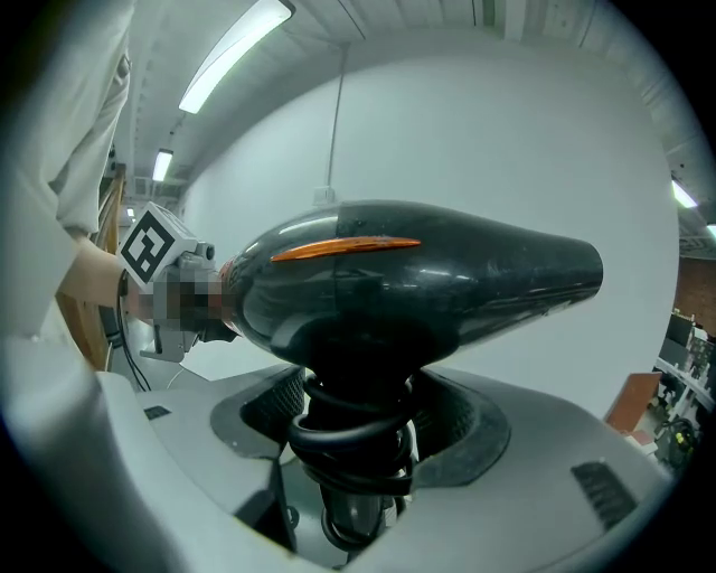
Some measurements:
Operator: is the camera less than 1000 millimetres away from pixel (x=358, y=194)
Robot: yes
Operator: How far into the scene is pixel (x=292, y=158), counting from the camera in millimetres?
Robot: 885
Operator: What's nearer the camera in this picture, pixel (x=493, y=195) or pixel (x=254, y=208)?
Robot: pixel (x=493, y=195)
Operator: Is pixel (x=223, y=172) located more distant from the camera compared to pixel (x=291, y=229)?
Robot: yes
Operator: how far pixel (x=493, y=195) from pixel (x=291, y=229)
In millimetres, please.
Robot: 731
Operator: Estimate, in the real 3D scene, the distance from pixel (x=223, y=172) to pixel (x=254, y=208). In millimetres, please.
Robot: 1026
Operator: Find out if pixel (x=346, y=143) is farther than 300 millimetres from the camera
Robot: yes
